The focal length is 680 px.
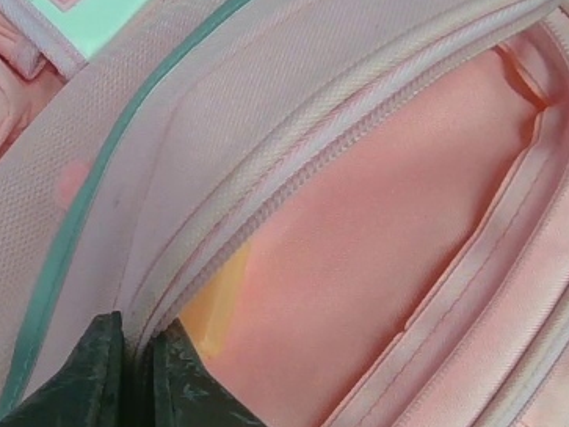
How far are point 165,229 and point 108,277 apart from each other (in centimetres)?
2.9

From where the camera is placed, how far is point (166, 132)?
14.5 centimetres

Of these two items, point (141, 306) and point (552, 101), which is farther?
point (552, 101)

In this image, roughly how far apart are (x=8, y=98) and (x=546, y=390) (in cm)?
21.2

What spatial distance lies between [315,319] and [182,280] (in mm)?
110

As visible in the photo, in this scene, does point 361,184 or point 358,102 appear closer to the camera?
point 358,102

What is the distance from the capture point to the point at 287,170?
5.04 inches

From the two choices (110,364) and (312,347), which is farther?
(312,347)

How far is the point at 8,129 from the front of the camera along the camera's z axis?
0.243 metres

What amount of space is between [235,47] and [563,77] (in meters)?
0.123

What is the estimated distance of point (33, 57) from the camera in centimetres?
25.4

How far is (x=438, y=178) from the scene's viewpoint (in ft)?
0.762

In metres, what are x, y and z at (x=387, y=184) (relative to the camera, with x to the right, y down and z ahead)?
(0.032, -0.009, 0.231)

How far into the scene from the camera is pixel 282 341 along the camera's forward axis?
0.225 metres

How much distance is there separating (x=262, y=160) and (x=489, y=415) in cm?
12.7

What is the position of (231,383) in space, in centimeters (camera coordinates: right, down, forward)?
(-1.8, 5.7, 22.4)

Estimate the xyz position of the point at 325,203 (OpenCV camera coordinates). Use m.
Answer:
(0.012, -0.003, 0.230)

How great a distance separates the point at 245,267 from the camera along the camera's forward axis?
0.743 feet

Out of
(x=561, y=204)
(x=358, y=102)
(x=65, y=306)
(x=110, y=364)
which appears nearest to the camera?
(x=110, y=364)

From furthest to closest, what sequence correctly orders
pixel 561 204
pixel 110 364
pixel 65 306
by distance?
pixel 561 204 → pixel 65 306 → pixel 110 364

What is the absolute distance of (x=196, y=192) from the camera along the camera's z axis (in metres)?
0.128

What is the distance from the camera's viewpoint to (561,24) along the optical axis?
9.01 inches

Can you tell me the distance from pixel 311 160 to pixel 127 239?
45mm
